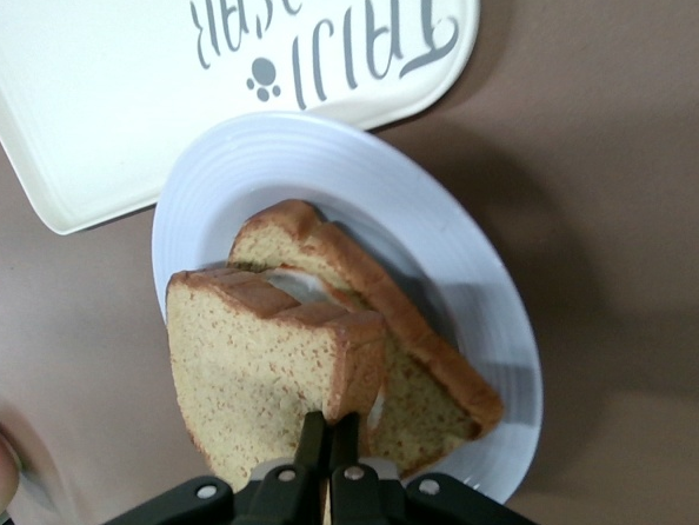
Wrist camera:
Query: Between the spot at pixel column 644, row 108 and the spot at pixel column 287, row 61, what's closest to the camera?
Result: spot at pixel column 644, row 108
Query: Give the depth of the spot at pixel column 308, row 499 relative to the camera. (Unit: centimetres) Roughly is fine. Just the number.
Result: 11
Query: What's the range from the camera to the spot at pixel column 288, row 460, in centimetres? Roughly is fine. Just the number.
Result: 12
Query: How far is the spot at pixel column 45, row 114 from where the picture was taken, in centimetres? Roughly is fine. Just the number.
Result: 34
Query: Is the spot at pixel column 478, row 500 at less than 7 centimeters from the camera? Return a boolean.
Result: False
